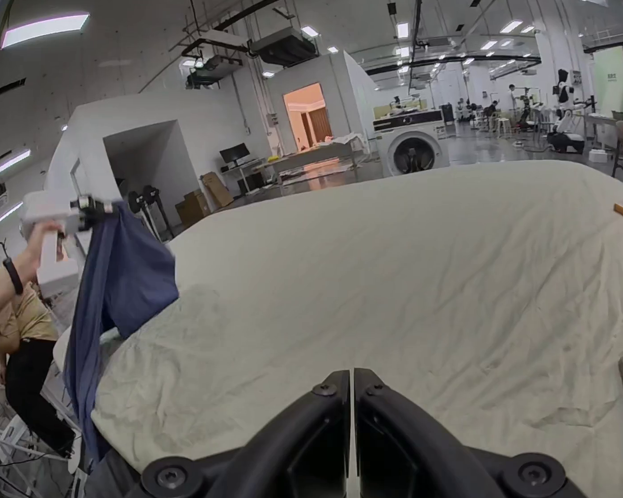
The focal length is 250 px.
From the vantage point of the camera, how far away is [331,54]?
5.655m

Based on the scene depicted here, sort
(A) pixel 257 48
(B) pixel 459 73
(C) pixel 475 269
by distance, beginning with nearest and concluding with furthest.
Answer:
(C) pixel 475 269 < (A) pixel 257 48 < (B) pixel 459 73

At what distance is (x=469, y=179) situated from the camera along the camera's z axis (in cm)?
72.1

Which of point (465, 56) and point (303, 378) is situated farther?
point (465, 56)

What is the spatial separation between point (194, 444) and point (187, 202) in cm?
613.3

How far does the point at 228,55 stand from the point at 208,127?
200.1 cm

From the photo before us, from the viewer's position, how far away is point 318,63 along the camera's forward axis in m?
5.838

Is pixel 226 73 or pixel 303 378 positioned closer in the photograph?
pixel 303 378

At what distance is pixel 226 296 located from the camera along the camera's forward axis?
52.1cm

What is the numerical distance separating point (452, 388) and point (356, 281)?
0.244 metres

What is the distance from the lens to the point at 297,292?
44.7 cm

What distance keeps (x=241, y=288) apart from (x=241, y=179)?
6.238 meters

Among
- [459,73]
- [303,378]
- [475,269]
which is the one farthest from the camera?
[459,73]

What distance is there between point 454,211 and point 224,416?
0.605 meters

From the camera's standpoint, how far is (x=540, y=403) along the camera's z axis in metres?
0.134

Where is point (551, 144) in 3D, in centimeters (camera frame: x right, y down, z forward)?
(417.8, -202.6, 289.0)

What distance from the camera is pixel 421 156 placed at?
197.1 cm

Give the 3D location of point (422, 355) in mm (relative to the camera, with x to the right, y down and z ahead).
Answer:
(120, 120, 247)

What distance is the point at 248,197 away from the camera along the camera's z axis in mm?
5998

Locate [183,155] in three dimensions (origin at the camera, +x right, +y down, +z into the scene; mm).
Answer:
(-3020, -2150, 5255)

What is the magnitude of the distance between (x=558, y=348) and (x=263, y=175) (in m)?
6.955

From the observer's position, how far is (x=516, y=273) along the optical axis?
0.946ft

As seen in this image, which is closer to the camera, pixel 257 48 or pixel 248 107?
pixel 257 48
